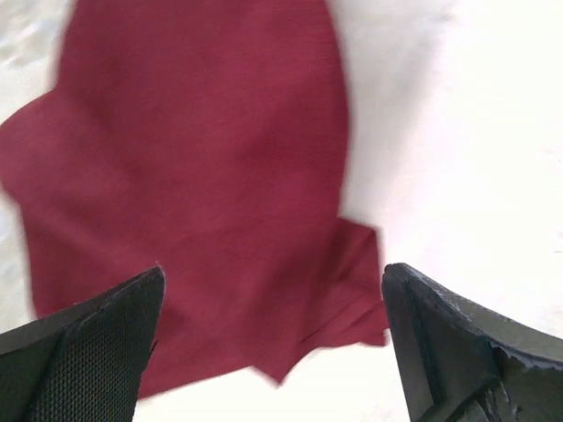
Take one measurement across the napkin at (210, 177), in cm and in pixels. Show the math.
Real size ≈ 21.7 cm
Opposite edges: (21, 215), (347, 151)
Size in pixels = √((347 − 21)² + (215 − 151)²) = 332 px
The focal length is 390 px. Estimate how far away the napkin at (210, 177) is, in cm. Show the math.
Depth = focal length × real size / size in pixels = 390 × 21.7 / 332 = 25.5 cm
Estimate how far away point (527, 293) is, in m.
0.270
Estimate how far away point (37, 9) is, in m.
0.281
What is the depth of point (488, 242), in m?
0.271
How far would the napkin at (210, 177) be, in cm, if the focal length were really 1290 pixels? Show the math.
Depth = focal length × real size / size in pixels = 1290 × 21.7 / 332 = 84.3 cm
